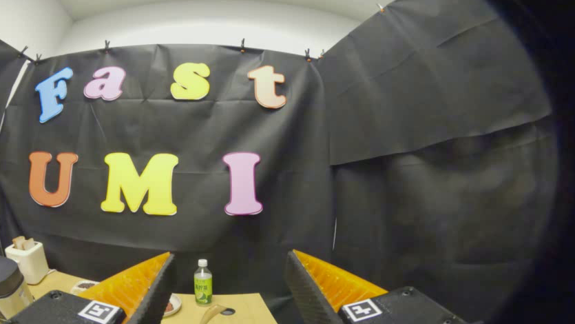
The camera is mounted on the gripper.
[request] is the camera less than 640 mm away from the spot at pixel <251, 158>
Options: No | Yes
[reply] No
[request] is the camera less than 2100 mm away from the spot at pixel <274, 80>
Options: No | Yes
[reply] Yes
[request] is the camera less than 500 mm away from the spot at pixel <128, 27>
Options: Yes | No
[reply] No
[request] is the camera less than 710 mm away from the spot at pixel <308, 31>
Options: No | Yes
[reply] No
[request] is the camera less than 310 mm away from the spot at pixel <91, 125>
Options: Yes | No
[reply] No
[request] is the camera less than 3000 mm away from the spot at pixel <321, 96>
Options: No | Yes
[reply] Yes
